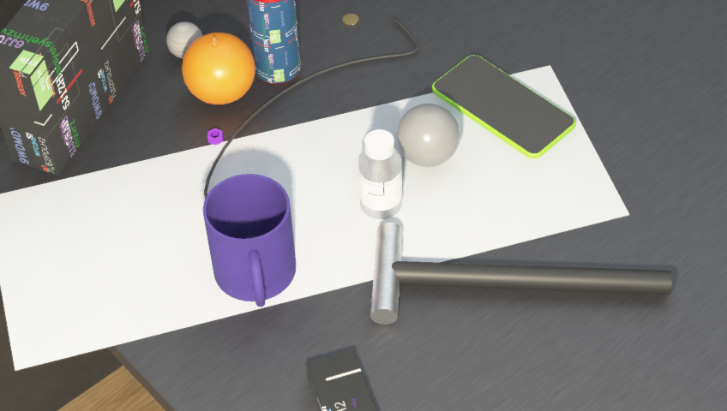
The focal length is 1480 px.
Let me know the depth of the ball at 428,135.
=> Roughly 1.57 meters.
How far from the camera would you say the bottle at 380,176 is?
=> It's roughly 1.52 meters from the lens.
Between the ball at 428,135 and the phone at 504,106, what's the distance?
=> I'd say 0.14 meters.
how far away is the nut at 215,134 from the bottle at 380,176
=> I'd say 0.23 meters.
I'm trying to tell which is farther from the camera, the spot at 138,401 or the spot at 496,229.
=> That's the spot at 138,401.
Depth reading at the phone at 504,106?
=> 1.66 meters or so.
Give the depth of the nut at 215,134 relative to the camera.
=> Depth: 1.65 meters.
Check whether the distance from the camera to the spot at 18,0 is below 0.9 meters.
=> no
